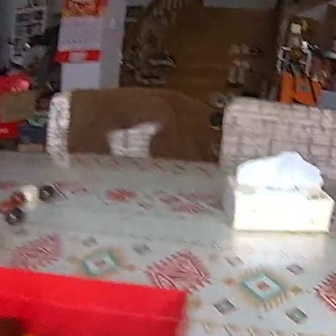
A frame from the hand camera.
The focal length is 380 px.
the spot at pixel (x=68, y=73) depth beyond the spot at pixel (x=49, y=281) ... 2.41 m
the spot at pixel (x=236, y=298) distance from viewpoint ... 0.36 m
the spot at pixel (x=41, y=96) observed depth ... 2.92 m
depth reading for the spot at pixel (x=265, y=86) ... 3.03 m
